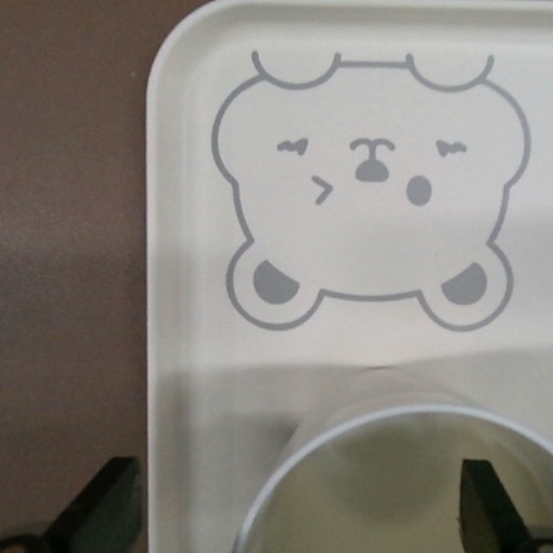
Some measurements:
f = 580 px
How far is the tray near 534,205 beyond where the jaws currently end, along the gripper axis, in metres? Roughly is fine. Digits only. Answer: 0.03
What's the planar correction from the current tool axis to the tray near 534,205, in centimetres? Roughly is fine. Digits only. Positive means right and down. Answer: +8, -8
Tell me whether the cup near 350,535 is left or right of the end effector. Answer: right
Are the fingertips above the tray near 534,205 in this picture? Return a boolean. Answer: false
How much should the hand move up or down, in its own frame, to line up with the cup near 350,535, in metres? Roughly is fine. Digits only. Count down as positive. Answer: +0.02
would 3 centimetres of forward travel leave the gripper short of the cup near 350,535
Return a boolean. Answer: false
